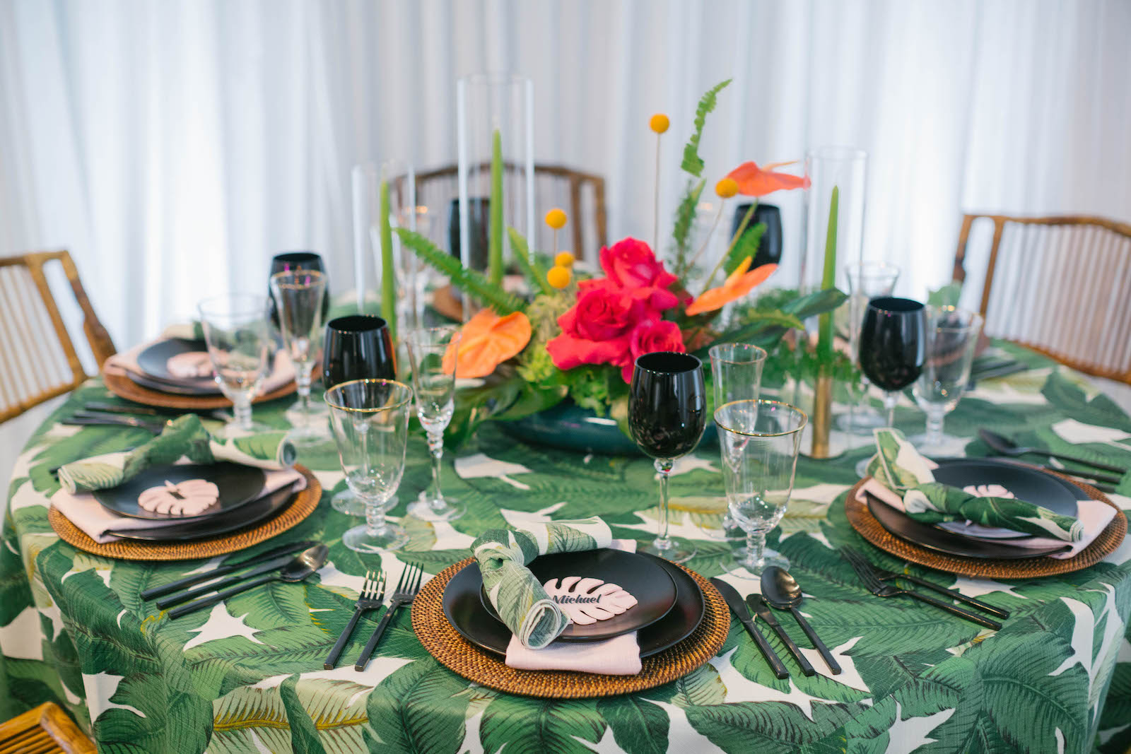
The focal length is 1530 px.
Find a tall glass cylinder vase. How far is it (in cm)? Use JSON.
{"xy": [495, 166], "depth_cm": 229.6}
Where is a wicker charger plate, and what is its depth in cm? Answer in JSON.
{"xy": [563, 680], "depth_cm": 151.2}
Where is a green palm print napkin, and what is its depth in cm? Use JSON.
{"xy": [177, 450], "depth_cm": 193.1}
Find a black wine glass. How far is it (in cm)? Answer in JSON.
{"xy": [667, 424], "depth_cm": 169.7}
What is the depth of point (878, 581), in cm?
170.6
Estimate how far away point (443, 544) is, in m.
1.819
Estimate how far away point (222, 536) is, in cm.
180.4
